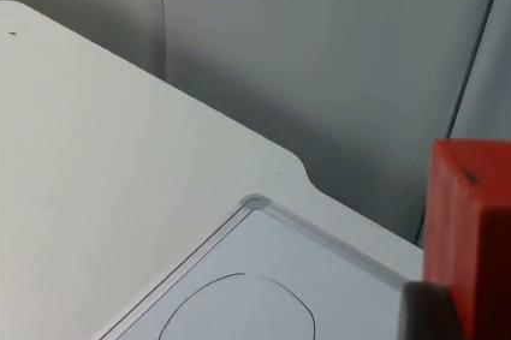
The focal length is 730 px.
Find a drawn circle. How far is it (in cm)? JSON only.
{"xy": [241, 335], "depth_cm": 63.5}
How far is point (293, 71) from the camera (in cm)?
82.8
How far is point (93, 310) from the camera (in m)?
0.644
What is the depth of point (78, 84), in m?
0.873
